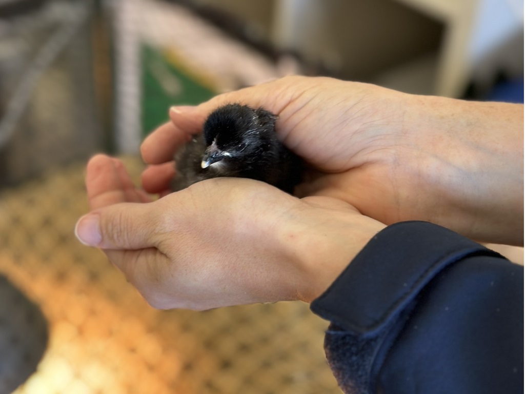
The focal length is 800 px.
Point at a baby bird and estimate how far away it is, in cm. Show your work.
Position in the image: (238, 150)
Edges: (177, 151), (298, 156)
Apparent span = sqrt((298 - 177)^2 + (156 - 151)^2) = 121 px
True span ≈ 6.3 cm
Depth = focal length * true span / apparent span = 800 * 6.3 / 121 = 41.7 cm
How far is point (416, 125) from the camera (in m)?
0.409
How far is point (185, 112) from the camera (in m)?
0.434
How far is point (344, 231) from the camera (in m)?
0.350
